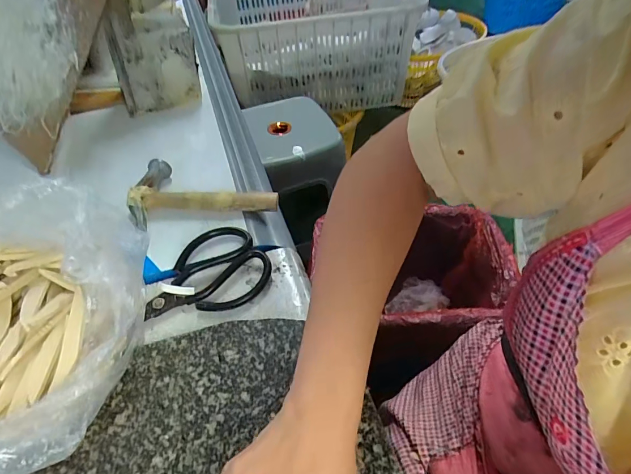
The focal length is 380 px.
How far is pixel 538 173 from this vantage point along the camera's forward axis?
23.8cm

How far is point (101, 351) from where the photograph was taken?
0.928ft

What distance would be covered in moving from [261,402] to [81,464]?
13.7 centimetres

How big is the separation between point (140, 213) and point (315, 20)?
2.804 ft

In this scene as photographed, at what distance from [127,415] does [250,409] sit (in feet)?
0.32

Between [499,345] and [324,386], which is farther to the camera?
[499,345]

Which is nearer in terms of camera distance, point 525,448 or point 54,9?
point 525,448

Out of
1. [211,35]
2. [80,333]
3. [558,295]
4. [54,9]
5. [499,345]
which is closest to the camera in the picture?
[558,295]

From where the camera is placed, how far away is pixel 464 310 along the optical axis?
29.00 inches

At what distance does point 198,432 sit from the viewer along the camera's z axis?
29.5 centimetres

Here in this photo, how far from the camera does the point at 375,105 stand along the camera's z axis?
1.52m

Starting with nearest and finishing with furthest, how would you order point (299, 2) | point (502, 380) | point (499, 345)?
point (502, 380) → point (499, 345) → point (299, 2)

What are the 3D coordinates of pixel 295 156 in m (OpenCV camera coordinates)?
(-0.053, -0.214, 1.017)

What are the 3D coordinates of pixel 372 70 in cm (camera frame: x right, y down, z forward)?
(19.9, -57.5, 132.5)

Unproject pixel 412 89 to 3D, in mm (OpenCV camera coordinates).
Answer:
(499, -757, 1967)

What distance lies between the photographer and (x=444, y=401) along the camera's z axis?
40.7cm

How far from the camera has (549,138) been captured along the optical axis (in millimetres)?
224

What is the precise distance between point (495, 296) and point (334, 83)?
2.898ft

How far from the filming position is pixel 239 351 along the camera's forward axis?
13.37 inches

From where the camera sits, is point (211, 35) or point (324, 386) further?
point (211, 35)

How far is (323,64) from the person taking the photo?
1.25 m

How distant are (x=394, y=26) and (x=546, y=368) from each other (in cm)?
118.3

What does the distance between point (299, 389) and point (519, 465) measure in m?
0.22
